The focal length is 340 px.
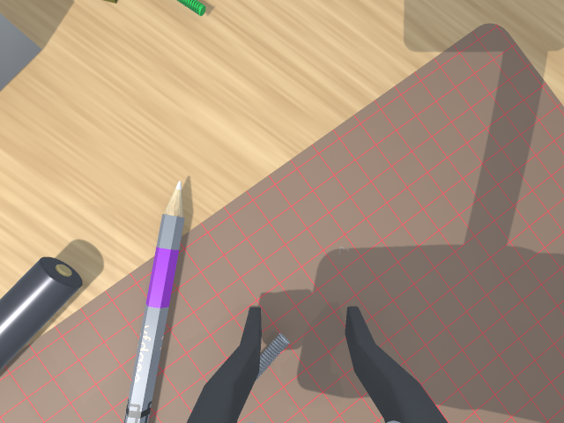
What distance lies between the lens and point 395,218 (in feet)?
0.51

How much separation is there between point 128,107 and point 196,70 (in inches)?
1.36

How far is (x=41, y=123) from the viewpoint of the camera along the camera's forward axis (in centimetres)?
14.7

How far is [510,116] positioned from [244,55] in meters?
0.13

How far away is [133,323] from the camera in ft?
0.47

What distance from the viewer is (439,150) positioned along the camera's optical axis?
159 millimetres

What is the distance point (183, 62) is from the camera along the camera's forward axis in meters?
0.15

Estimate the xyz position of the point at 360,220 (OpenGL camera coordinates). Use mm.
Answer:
(36, -4, -153)

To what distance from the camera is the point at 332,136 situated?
0.510ft

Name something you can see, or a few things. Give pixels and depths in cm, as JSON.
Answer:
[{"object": "battery", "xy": [33, 303], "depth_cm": 12.4}, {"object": "pencil", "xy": [156, 311], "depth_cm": 13.6}]

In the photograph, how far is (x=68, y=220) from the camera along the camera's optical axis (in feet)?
0.48

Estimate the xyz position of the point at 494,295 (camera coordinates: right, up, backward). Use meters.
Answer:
(0.098, -0.039, -0.155)

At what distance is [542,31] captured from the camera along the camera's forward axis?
6.60 inches

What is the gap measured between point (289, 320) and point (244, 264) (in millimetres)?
31

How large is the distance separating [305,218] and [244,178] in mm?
33
